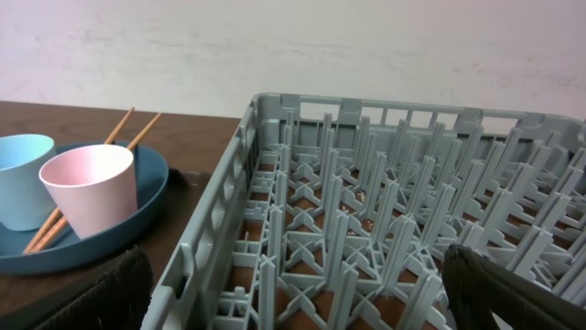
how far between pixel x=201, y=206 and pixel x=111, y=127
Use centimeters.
roughly 43 cm
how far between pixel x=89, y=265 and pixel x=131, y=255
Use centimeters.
roughly 25 cm
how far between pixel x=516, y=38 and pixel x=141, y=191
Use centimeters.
roughly 65 cm
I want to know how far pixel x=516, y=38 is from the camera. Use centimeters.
roughly 52 cm
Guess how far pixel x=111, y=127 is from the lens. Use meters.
roughly 0.55 m
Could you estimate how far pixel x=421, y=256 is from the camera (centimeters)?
roughly 30 cm
